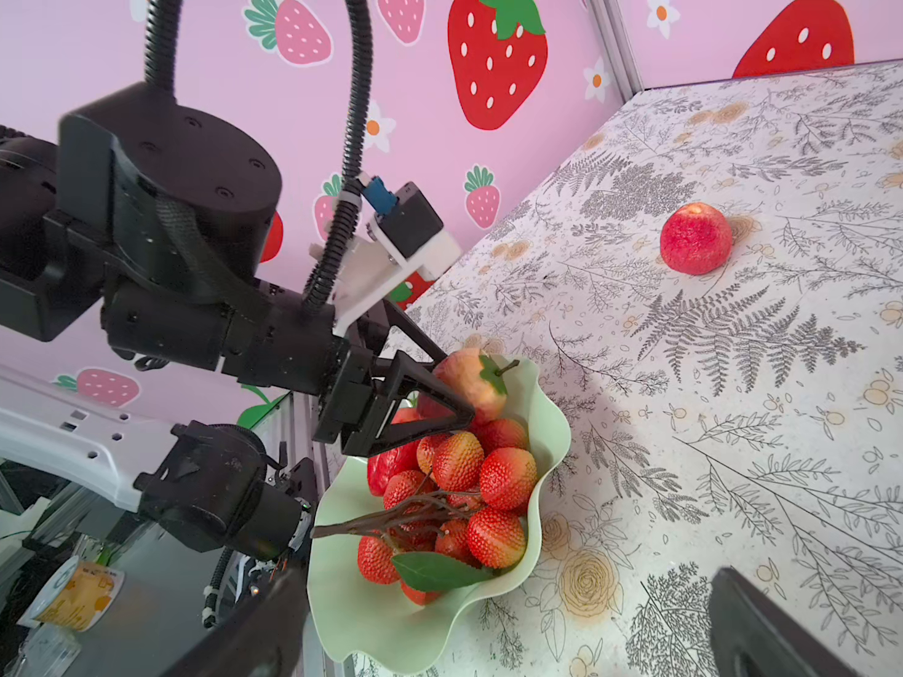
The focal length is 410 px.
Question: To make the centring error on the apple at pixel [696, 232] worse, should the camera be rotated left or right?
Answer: left

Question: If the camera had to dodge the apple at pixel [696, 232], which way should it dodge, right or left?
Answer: left

